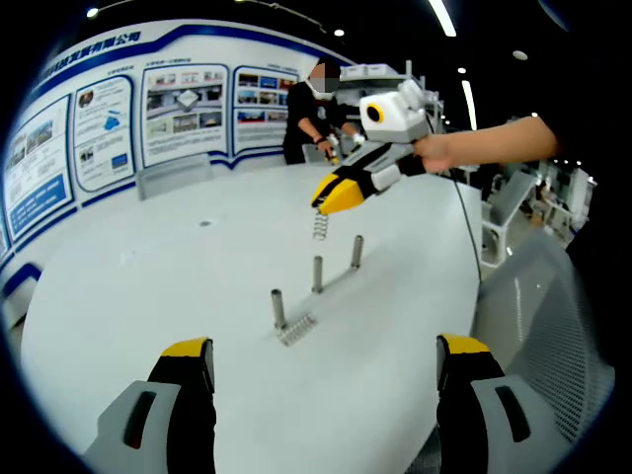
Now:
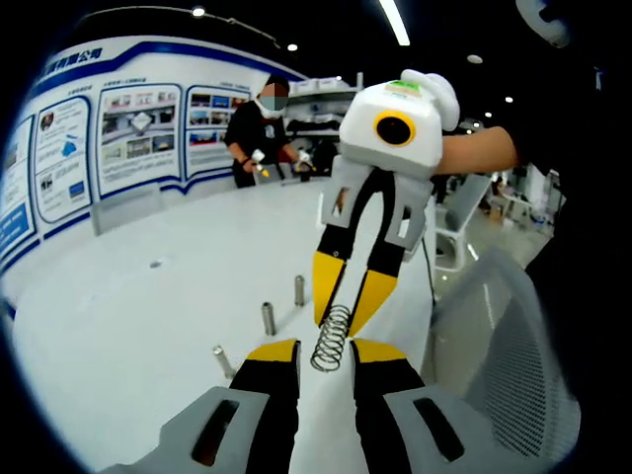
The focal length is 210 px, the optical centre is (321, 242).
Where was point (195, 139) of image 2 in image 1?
[243, 117]
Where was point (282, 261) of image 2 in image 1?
[335, 228]
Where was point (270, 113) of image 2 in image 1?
[320, 94]
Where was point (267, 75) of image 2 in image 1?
[315, 59]
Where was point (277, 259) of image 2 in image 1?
[330, 226]
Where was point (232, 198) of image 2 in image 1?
[281, 173]
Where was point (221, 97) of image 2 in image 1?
[269, 78]
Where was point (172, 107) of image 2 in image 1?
[219, 85]
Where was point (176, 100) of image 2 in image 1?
[223, 79]
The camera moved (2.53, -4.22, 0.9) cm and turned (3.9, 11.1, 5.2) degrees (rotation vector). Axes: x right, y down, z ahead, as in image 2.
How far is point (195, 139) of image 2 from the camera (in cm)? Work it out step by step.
In image 1: (243, 117)
Lens distortion: too large to triangulate
Depth ≈ 177.8 cm
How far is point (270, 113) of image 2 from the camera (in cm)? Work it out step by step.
In image 1: (320, 94)
Lens distortion: too large to triangulate
Depth ≈ 131.0 cm
